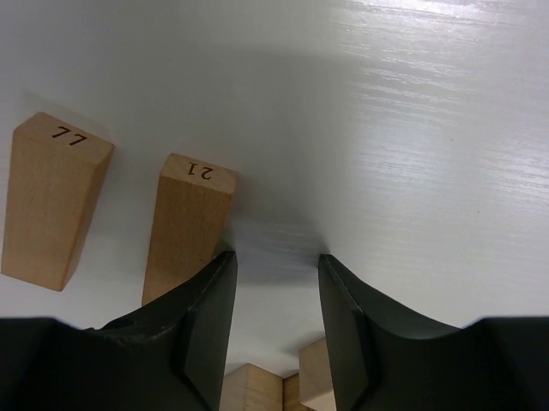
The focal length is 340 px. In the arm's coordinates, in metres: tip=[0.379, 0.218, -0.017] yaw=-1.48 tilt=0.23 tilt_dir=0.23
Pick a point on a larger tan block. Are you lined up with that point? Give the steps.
Larger tan block: at (60, 162)
Spot straight below the gripper: (274, 256)
Error right in the picture ~ -0.065 m
Error up in the picture ~ 0.055 m
Picture right, in the arm's axes = (cos(yaw), sin(yaw)) = (cos(-1.48), sin(-1.48)) = (0.091, -0.996)
Picture up, in the arm's axes = (-sin(yaw), cos(yaw)) = (0.996, 0.091)
Move = error right * picture right + error up * picture up = -0.065 * (0.091, -0.996) + 0.055 * (0.996, 0.091) = (0.049, 0.070) m
Target = tip + move = (0.379, 0.218) + (0.049, 0.070) = (0.428, 0.288) m
Length of the move = sqrt(0.049**2 + 0.070**2) = 0.085 m
Lined up (within 0.02 m)? 0.085 >= 0.02, so no
